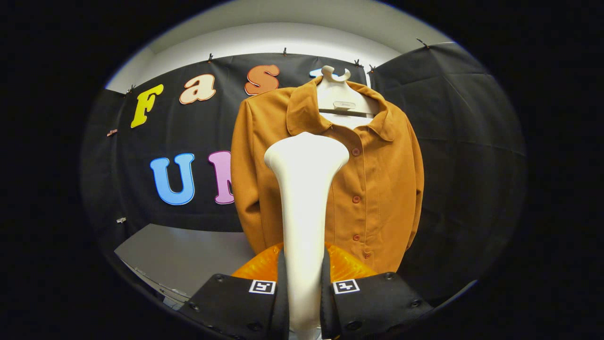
Determine the distance from the point at (229, 111) to the point at (184, 184). I need it in centimetres. Roughly is fine. Number only.
51
Where in the image do you see the steamer, and how far from the camera (in centimetres)?
(304, 189), 12 cm
What is the distance between the point at (205, 114) and the point at (356, 280), measured point to point, in centimetres? Roughly is fine. Number only.
91
Please report the distance between the lens and the jacket at (373, 179). I need it in centimetres. Roughly is fine. Number only.
28
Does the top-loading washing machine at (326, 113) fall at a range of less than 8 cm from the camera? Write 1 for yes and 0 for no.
Not found.
